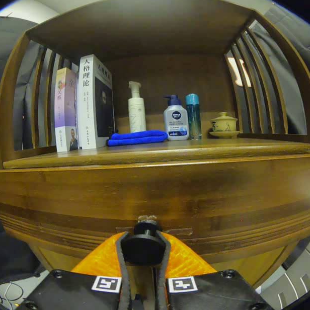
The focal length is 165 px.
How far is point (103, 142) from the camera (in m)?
0.379
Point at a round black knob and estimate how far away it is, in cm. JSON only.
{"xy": [143, 248], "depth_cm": 12.1}
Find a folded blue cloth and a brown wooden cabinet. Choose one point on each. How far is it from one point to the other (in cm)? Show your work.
Folded blue cloth: pixel (136, 135), depth ≈ 36.6 cm
Brown wooden cabinet: pixel (163, 191), depth ≈ 16.1 cm
Offset in the image plane ≈ 11.7 cm
Depth offset = 36.6 - 16.1 = 20.5 cm
Distance = √(offset in the image plane² + depth offset²) = √(11.7² + 20.5²) = 23.6 cm
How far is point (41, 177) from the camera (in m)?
0.173
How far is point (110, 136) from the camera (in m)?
0.418
